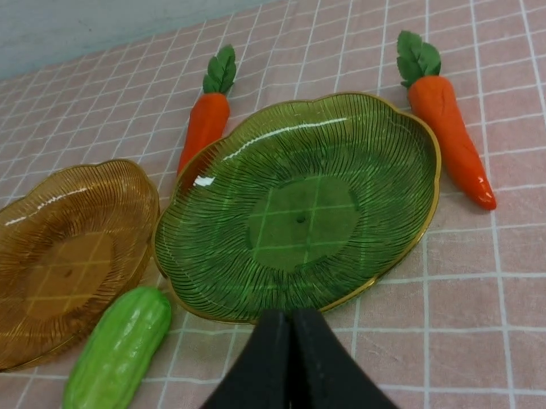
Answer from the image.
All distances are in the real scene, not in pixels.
Between pixel [198, 146] and pixel [446, 224], what's the distance? No need to be exact.
Answer:
I get 26 centimeters.
Between pixel [49, 168] and pixel [501, 272], what's the distance? No need to be exact.
Answer:
I get 57 centimeters.
Between pixel [114, 349] and pixel [37, 257], what's the distance? No need to be exact.
Answer:
I get 22 centimeters.
For this image, determine the depth of pixel [446, 224]. No need to be exact.
Answer:
Maybe 39 centimeters.
What's the z-distance of pixel [501, 272] from the camera? No need to be exact.
Answer:
35 centimeters from the camera.
which is deeper pixel [37, 257] or pixel [114, 349]
Answer:
Pixel [37, 257] sits farther back.
Please report the distance between the lens and pixel [198, 146]. No need to be exact.
Answer:
Somewhere near 53 centimeters.
